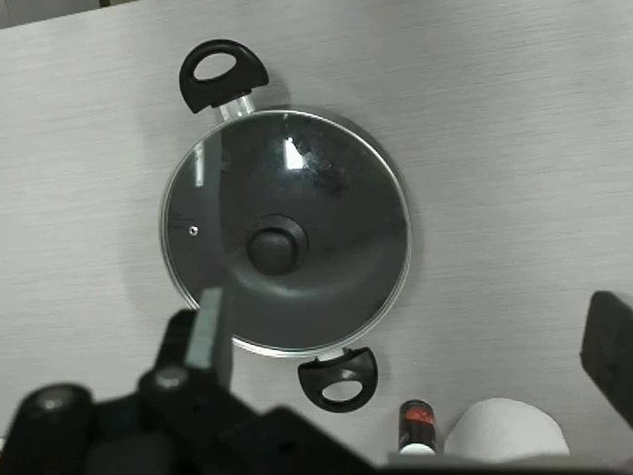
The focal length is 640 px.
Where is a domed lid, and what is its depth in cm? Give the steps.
Location: (298, 193)
Opposite edges: (192, 149), (387, 309)
Apparent size = sqrt((387 - 192)^2 + (309 - 149)^2) = 252 px
True size: about 24.8 cm
Distance = focal length * true size / apparent size = 640 * 24.8 / 252 = 63.0 cm
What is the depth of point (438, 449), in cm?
77.4
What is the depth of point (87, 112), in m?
0.749
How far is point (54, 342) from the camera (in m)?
0.857
